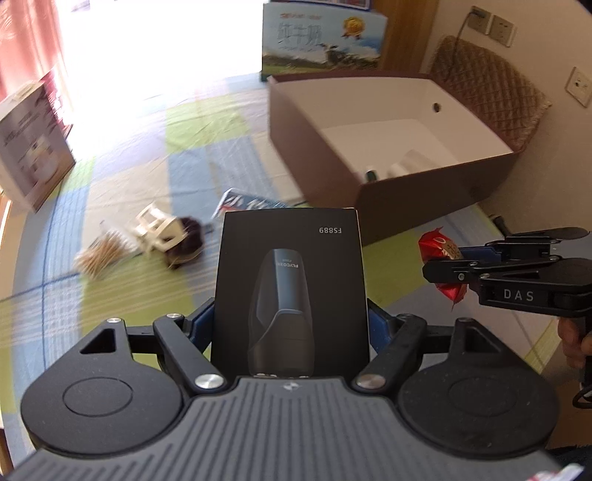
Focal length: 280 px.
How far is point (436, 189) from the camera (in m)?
0.291
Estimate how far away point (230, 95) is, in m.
0.543
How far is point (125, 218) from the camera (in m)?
0.338
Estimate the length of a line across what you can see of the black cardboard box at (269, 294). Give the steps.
True size: about 7.4 cm
Edge pixels: (215, 295), (365, 294)
Size in pixels = sqrt((365 - 215)^2 + (295 - 294)^2) = 150 px
